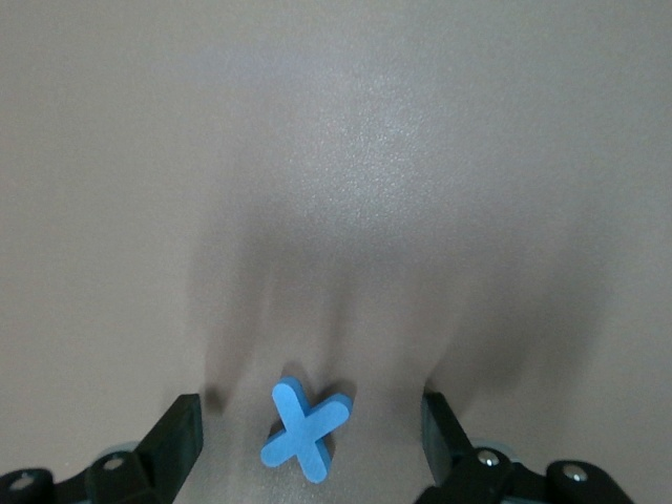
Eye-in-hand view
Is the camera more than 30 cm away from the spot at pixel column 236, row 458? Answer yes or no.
No
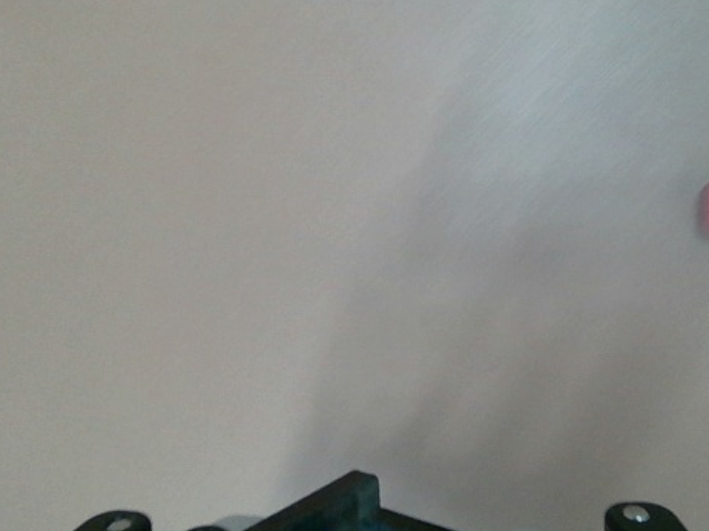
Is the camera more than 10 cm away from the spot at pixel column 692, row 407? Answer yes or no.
Yes
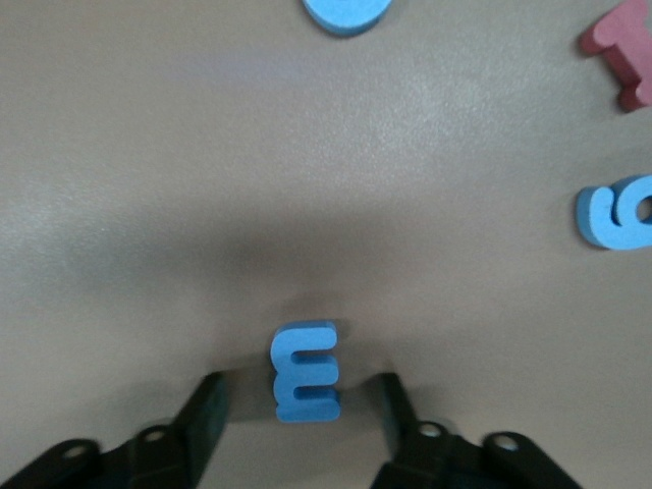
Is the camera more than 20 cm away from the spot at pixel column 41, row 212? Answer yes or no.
No
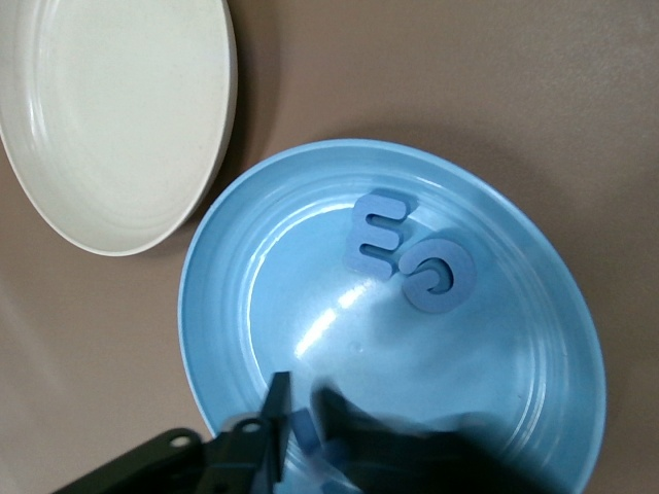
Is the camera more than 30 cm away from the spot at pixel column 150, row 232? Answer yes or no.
No
